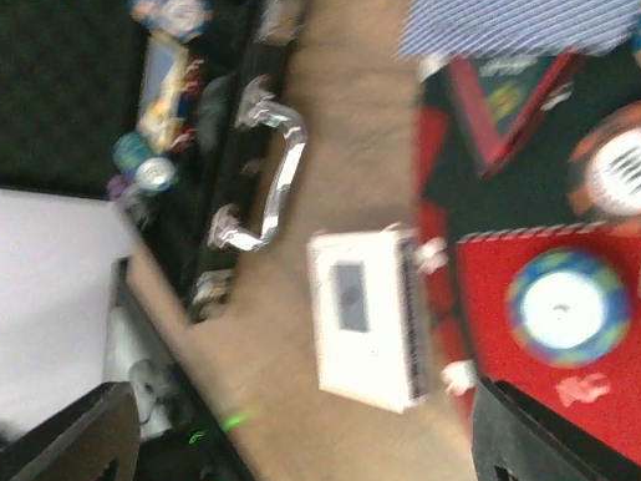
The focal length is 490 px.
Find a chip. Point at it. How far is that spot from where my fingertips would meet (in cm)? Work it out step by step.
Where the fingertips would meet: at (304, 408), depth ≈ 9.5 cm
Chip: at (635, 167), depth ≈ 15.7 cm
Ahead = object depth - fingertip depth = 15.7 - 9.5 = 6.2 cm
Right of the fingertips ≈ 10.9 cm
Down from the fingertips ≈ -5.6 cm
Straight-line distance = √(ahead² + right² + down²) = √(6.2² + 10.9² + (-5.6)²) = 13.7 cm
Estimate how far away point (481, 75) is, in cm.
20.7
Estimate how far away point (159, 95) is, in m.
0.439
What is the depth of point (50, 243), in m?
0.603
